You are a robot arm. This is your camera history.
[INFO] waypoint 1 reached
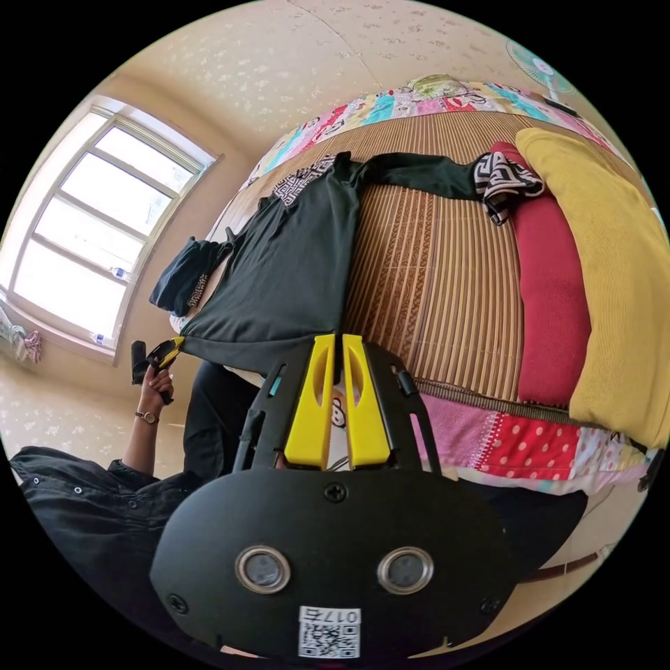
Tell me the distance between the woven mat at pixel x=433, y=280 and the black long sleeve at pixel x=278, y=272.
Approx. 27.3 centimeters
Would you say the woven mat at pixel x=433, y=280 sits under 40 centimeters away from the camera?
Yes
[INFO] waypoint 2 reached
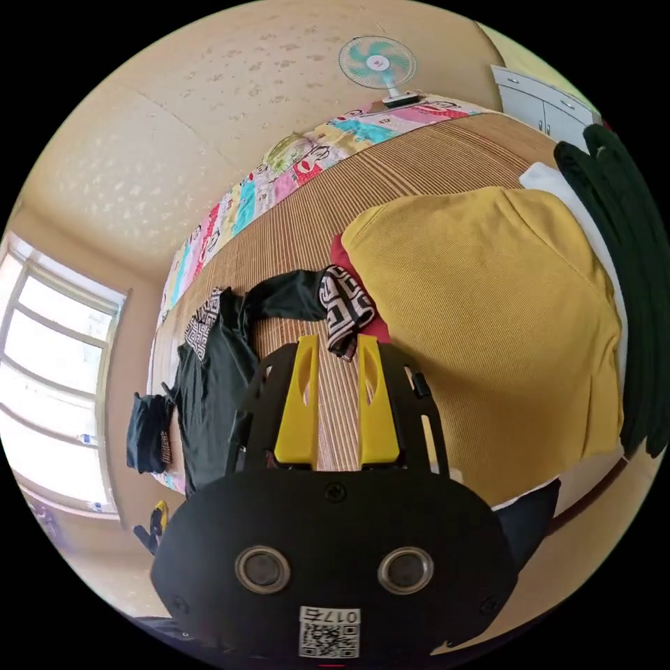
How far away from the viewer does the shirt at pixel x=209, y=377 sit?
Approx. 46.0 centimeters
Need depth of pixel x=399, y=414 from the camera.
Approx. 7.2 centimeters
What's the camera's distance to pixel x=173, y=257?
Approx. 129.0 centimeters
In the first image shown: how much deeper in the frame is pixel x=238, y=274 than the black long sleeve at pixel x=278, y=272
Approx. 10.6 centimeters
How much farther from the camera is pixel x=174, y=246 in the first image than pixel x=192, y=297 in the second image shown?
34.6 centimeters
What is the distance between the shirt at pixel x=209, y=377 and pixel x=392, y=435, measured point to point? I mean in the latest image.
Approx. 53.1 centimeters
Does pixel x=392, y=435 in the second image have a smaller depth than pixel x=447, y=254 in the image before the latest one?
Yes
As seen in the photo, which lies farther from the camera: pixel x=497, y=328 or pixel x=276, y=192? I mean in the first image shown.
Pixel x=276, y=192
